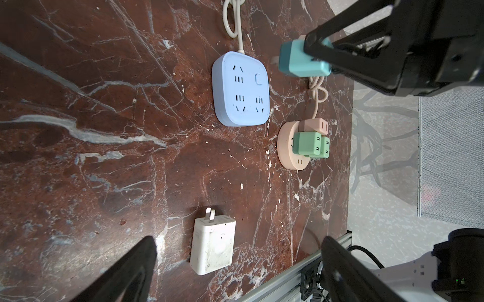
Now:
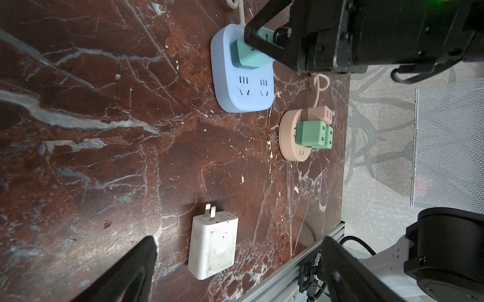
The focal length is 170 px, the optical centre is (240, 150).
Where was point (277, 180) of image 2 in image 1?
[276, 188]
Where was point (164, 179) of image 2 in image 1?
[170, 185]
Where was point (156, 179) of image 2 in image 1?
[163, 184]
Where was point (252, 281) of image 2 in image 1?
[252, 283]
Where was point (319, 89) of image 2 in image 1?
[318, 101]
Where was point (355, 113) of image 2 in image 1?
[360, 122]
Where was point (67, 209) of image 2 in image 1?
[92, 208]
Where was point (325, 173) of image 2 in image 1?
[328, 181]
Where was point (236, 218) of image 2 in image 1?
[233, 221]
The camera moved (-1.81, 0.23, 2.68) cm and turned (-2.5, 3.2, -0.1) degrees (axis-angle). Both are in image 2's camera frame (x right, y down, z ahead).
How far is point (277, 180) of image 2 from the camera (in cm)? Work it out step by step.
Match in image 1: (276, 188)
Lens distortion: small
With the camera's turn undone = (276, 188) rotated by (2.5, -3.2, 0.1) degrees = (266, 180)
Parallax in x = 266 - 277 = -11 px
Pixels from centre = 266 - 240 = 26 px
Depth = (focal length × move right - pixels from centre × move ahead) / parallax = (170 × (-1.81) - 26 × 2.68) / (-11) = (-307.7 - 69.68) / (-11) = -377.38 / (-11) = 34.3 cm
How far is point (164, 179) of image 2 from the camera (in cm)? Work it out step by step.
Match in image 1: (170, 185)
Lens distortion: small
With the camera's turn undone = (170, 185) rotated by (2.5, -3.2, 0.1) degrees = (159, 178)
Parallax in x = 159 - 164 = -5 px, too small to triangulate
Depth by eye ≈ 18.3 cm
